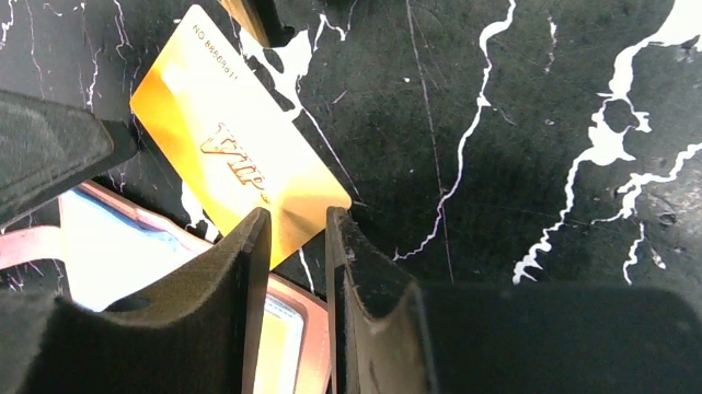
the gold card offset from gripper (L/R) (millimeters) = left: 20
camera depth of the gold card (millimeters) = 166
